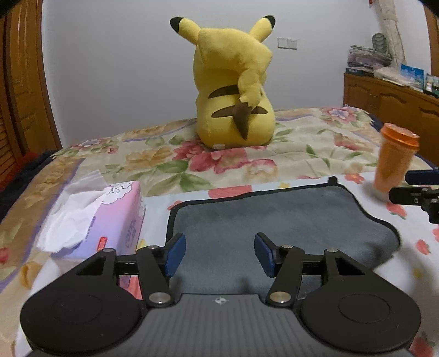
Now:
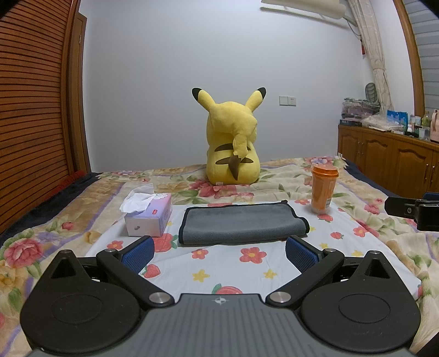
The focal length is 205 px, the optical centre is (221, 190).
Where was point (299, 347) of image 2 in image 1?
on the gripper
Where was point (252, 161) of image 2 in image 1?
[265, 111]
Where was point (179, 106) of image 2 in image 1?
[156, 53]
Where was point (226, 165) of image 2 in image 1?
[230, 118]
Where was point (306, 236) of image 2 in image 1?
[391, 255]
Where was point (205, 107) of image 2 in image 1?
[190, 40]
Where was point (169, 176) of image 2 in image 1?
[145, 140]
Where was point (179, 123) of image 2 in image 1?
[157, 73]
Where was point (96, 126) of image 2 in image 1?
[61, 92]
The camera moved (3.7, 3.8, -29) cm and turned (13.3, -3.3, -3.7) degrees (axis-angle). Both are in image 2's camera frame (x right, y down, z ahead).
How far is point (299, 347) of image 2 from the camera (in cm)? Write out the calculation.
Same point in image 1: it moves with the camera, so can't triangulate
Estimated depth ≈ 3.7 cm
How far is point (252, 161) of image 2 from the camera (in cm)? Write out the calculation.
Same point in image 1: (265, 111)
Lens distortion: too large to triangulate
Estimated depth ≈ 84.6 cm
